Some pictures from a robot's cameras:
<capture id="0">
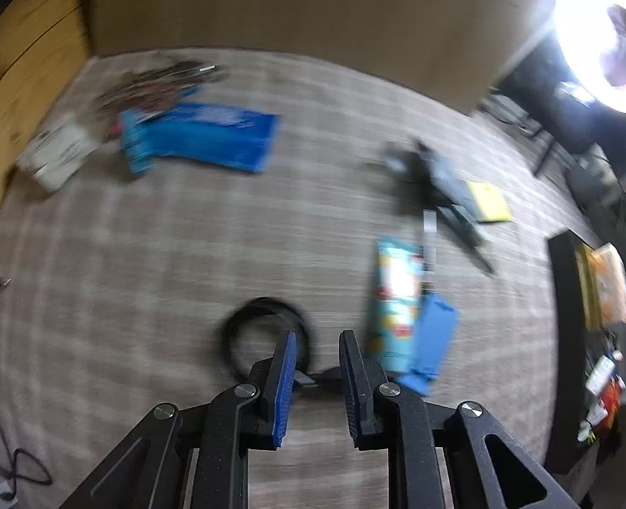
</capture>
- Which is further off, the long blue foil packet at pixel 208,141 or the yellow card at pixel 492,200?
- the yellow card
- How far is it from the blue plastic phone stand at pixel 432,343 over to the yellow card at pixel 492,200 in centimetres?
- roughly 19.5 cm
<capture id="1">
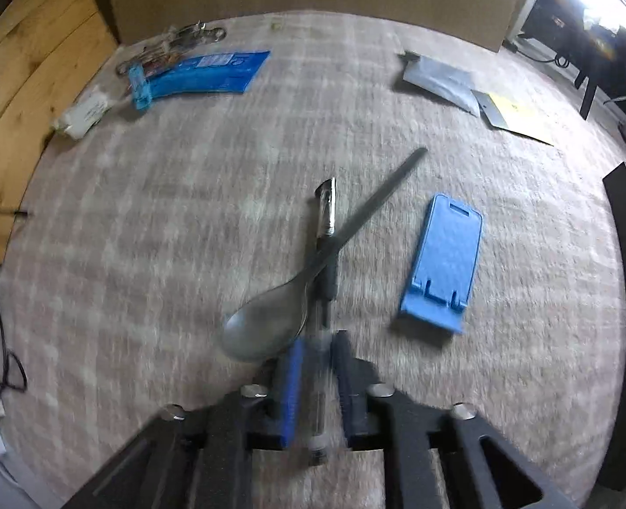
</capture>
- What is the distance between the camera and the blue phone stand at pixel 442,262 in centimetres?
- roughly 12.9 cm
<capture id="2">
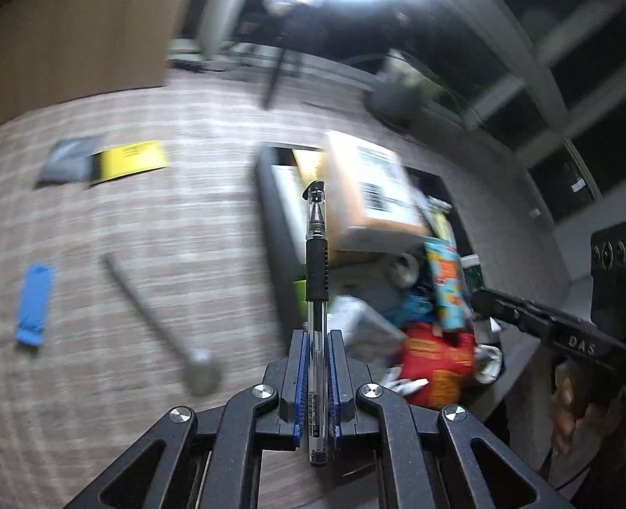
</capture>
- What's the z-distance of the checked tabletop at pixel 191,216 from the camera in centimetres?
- roughly 25.6 cm
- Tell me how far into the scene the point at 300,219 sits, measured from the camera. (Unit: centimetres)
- roughly 25.7 cm
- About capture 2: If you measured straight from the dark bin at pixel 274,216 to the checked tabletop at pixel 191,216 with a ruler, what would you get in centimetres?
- roughly 8.9 cm
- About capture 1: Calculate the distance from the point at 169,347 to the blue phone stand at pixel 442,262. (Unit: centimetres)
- roughly 14.9 cm
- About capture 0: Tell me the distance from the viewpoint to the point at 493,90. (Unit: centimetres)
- roughly 35.3 cm
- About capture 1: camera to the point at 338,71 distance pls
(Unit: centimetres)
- roughly 18.4 cm
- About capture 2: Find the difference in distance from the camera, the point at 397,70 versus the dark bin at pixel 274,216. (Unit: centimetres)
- roughly 16.5 cm
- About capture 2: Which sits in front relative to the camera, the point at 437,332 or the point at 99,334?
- the point at 99,334
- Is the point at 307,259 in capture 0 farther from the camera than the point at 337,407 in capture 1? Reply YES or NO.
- YES
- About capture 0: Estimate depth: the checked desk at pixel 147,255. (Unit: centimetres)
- roughly 15.1 cm
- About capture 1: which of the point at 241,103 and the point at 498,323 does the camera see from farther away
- the point at 241,103
